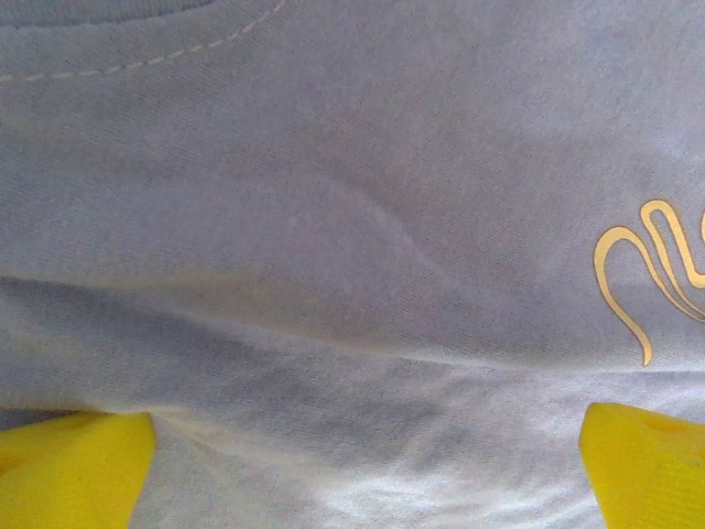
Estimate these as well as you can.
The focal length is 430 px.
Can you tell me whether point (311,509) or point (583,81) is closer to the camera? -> point (583,81)
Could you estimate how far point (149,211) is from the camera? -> 8.0 cm
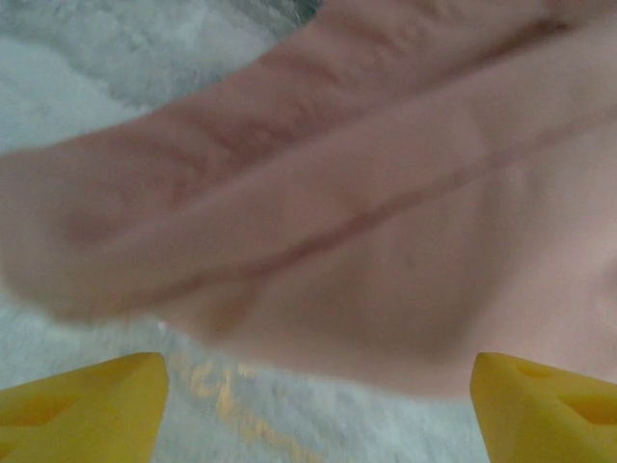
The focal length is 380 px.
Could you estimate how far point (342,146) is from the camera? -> 10.3 cm
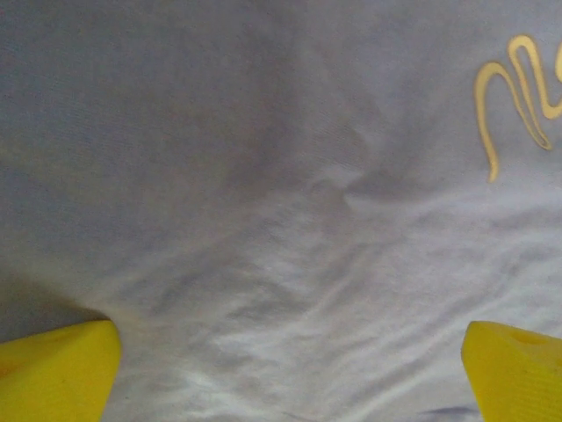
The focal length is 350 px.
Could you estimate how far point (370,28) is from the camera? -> 8.4 cm
